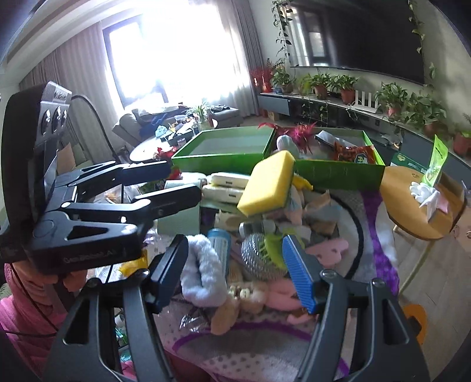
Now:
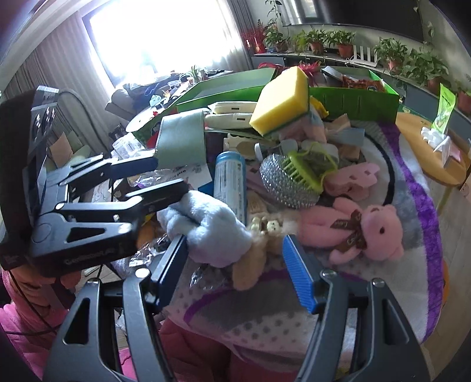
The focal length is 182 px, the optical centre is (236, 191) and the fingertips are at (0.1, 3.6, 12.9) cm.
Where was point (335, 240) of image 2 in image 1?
[292, 307]
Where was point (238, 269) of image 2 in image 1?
[215, 321]
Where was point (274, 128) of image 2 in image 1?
[257, 213]
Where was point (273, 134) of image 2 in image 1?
[256, 215]
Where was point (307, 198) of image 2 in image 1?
[275, 274]
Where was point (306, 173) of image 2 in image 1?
[275, 256]
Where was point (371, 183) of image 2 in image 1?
[335, 261]
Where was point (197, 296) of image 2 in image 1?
[184, 333]
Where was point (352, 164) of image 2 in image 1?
[324, 239]
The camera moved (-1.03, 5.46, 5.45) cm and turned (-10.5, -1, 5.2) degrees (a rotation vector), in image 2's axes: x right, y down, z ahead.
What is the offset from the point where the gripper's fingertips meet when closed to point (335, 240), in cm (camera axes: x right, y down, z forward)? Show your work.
In image 1: (292, 307)
Lens distortion: noticeable, but triangulation still works here
With the camera's turn undone = (292, 307) rotated by (10.5, 1, -5.2) degrees = (298, 260)
Disparity in x = 298 - 335 = -37 px
Pixels from centre = 298 - 236 = 62 px
Depth = (focal length * move right - pixels from centre * move ahead) / disparity = (182 * (-1.03) - 62 * 5.45) / (-37) = (-187.46 - 337.9) / (-37) = -525.36 / (-37) = 14.2 cm
Right of the camera ~ 8.9 cm
Down from the camera ~ 4.4 cm
Offset = (right, down, depth) - fingertips = (8.9, 4.4, 14.2) - (0.1, 3.6, 12.9) = (8.8, 0.8, 1.3) cm
Would the fingertips close on that exact spot? no
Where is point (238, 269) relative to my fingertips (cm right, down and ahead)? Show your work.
In image 1: (215, 321)
Lens distortion: too large to triangulate
Estimated depth ~ 14.1 cm
Right of the camera ~ 0.1 cm
Down from the camera ~ 6.5 cm
Offset = (right, down, depth) - fingertips = (0.1, 6.5, 14.1) - (0.1, 3.6, 12.9) = (0.0, 2.9, 1.2) cm
Would the fingertips close on that exact spot? no
